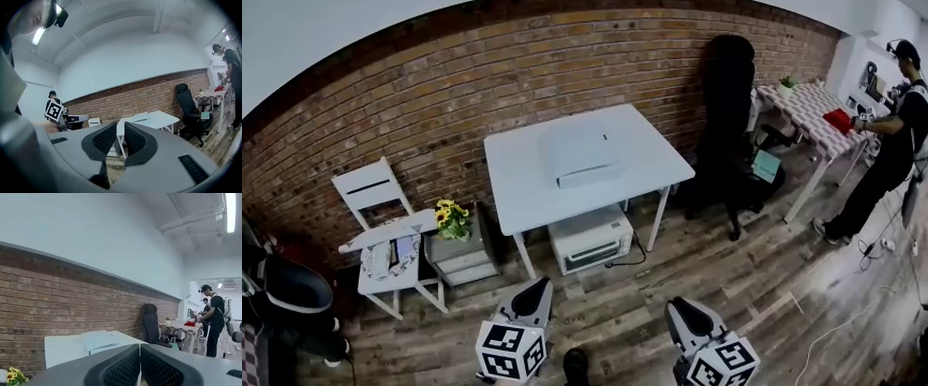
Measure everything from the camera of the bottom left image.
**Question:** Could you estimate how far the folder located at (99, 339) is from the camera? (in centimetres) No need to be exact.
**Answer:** 67

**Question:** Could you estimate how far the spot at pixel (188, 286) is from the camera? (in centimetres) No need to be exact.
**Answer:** 266

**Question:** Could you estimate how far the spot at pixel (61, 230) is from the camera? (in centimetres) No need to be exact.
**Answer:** 73

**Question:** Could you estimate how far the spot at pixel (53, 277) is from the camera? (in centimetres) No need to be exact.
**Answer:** 82

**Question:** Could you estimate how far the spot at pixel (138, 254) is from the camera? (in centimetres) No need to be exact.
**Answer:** 135

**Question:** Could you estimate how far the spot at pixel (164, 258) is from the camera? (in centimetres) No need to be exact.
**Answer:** 193

